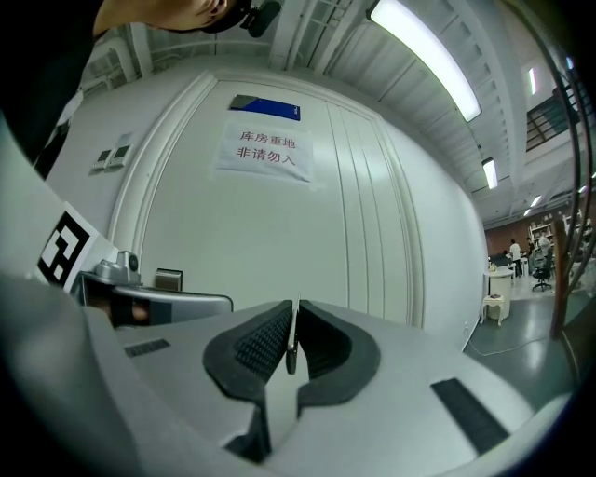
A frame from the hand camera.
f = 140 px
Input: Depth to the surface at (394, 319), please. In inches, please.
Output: Approx. 16.2 in.
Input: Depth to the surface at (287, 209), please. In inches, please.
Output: Approx. 15.0 in.
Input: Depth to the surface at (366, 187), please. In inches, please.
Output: Approx. 19.7 in.
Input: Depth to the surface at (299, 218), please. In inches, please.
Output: Approx. 15.2 in.
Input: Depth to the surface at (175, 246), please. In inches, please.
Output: Approx. 10.7 in.
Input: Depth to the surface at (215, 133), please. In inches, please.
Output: Approx. 14.3 in.
